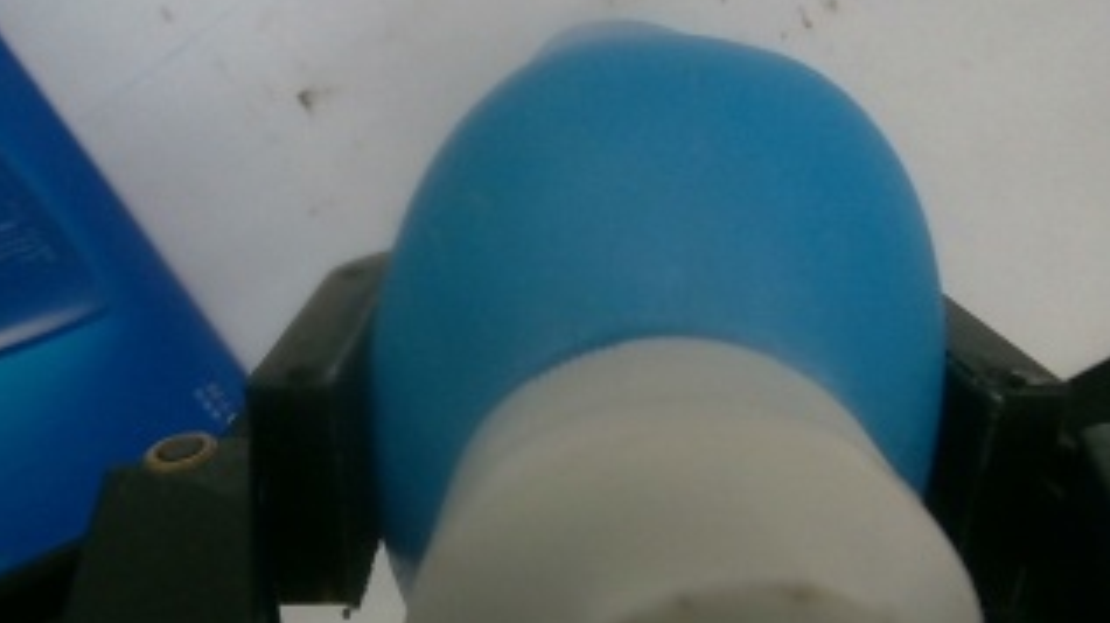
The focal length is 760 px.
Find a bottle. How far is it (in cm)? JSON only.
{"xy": [726, 502], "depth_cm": 5.3}
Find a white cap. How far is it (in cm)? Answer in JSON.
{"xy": [691, 551], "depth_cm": 5.1}
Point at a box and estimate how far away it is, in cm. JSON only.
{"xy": [12, 351], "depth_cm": 21.1}
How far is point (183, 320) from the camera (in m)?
0.290
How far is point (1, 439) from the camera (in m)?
0.196
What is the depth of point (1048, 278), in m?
0.301
